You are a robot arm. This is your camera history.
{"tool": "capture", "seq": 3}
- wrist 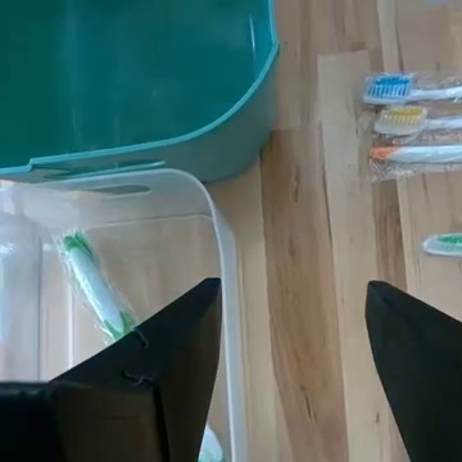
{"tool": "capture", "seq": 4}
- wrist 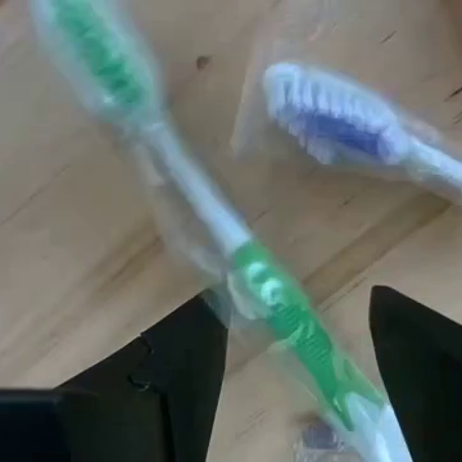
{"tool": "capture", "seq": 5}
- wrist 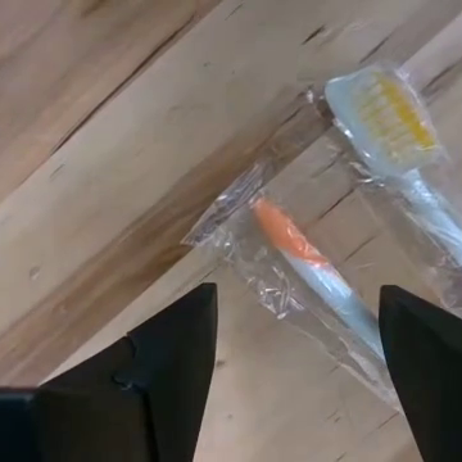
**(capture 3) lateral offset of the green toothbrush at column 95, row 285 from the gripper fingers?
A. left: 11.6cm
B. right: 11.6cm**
A.

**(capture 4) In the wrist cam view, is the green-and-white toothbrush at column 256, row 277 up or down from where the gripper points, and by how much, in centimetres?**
Up: 0.9cm.

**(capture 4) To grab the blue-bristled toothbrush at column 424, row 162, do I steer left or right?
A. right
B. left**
A.

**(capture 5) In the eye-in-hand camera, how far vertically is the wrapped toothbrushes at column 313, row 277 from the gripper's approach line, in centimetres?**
Up: 0.1cm.

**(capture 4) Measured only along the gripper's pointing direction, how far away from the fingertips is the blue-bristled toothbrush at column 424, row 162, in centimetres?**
0.9cm.

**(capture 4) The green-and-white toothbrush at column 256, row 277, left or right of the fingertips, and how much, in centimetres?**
Left: 1.1cm.

